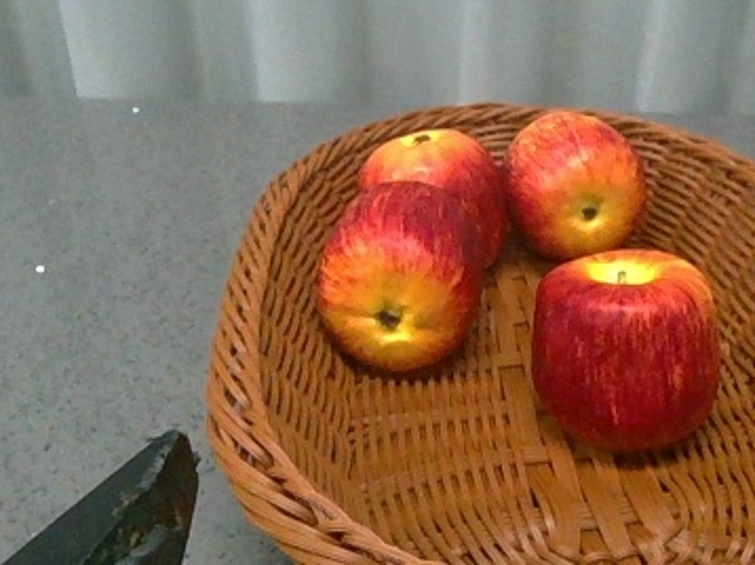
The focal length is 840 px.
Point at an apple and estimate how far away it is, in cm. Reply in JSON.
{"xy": [625, 351], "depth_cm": 26.8}
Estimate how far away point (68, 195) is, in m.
0.512
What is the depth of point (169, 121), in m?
0.630
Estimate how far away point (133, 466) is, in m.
0.089
